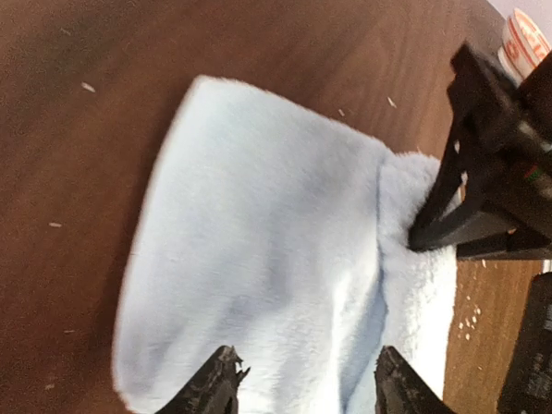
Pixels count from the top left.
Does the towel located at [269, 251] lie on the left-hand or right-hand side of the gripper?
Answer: Left
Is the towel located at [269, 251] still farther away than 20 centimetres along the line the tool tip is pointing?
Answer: No
